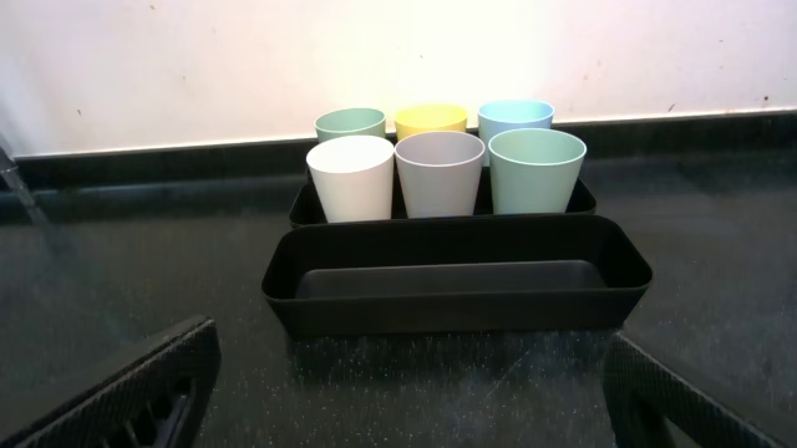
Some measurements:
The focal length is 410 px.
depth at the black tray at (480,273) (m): 0.331
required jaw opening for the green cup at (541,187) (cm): 6.6
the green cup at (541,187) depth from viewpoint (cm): 31.3
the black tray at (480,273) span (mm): 261
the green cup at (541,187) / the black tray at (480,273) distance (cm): 8.3
